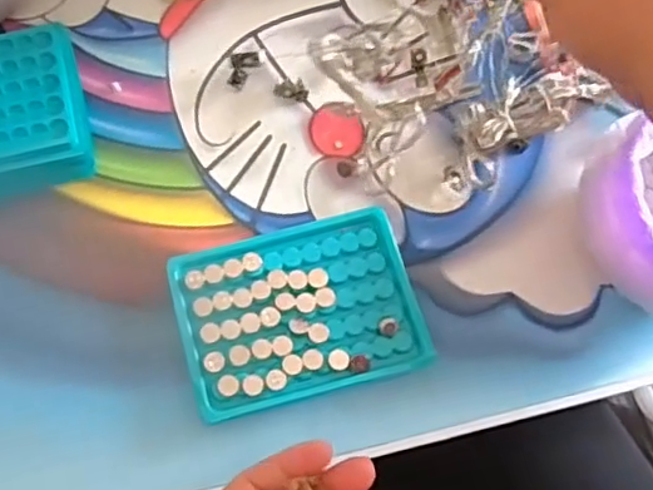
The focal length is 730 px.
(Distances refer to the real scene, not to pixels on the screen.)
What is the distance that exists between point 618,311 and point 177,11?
0.332 metres

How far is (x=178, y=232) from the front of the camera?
0.441 m

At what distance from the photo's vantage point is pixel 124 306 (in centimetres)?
43.9

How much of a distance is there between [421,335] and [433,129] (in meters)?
0.131

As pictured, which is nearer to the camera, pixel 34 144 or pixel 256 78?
pixel 34 144

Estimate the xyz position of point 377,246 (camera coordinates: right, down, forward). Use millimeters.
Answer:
(28, 0, 435)

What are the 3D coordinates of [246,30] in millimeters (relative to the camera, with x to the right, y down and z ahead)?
(-56, -146, 487)

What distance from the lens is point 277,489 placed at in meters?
0.339

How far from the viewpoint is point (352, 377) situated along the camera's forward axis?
1.358 feet

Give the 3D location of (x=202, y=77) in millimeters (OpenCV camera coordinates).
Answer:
(-84, -112, 471)

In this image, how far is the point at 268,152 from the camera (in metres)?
0.461

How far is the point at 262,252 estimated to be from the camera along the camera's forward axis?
0.424 meters

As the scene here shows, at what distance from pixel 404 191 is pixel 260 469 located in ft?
0.647

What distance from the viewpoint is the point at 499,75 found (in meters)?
0.473

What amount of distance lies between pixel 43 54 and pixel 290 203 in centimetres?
17.8

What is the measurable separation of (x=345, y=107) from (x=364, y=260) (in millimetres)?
102

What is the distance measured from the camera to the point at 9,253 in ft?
1.408

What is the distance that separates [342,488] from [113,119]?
0.266 m

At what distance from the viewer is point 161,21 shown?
18.80 inches

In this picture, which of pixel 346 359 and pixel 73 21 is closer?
pixel 346 359
